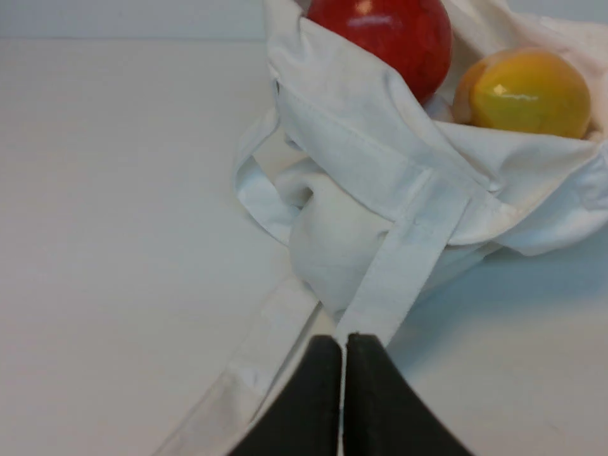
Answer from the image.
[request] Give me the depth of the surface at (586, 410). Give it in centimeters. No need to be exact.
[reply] 26 centimetres.
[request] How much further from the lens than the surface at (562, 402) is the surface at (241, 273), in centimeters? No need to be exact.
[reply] 7 centimetres.
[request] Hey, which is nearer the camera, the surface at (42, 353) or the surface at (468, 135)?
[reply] The surface at (468, 135).
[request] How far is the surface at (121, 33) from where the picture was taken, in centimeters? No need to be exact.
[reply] 57 centimetres.
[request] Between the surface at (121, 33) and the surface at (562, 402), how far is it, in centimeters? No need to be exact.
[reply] 51 centimetres.
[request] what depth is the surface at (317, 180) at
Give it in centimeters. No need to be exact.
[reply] 27 centimetres.
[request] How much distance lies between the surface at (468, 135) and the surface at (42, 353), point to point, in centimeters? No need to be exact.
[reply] 23 centimetres.
